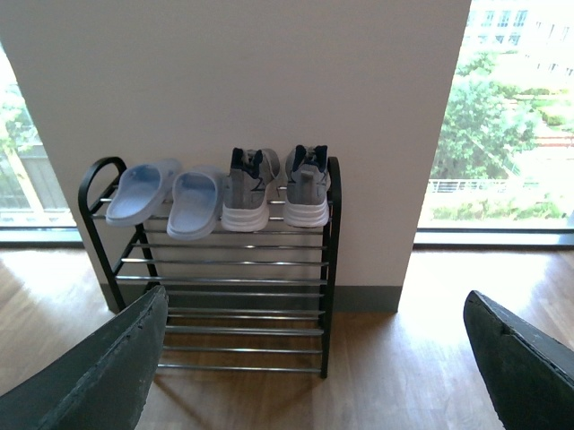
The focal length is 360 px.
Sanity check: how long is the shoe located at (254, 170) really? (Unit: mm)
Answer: 147 mm.
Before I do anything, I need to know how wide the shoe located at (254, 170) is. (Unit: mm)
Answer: 68 mm.
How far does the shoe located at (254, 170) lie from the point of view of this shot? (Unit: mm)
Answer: 605 mm.
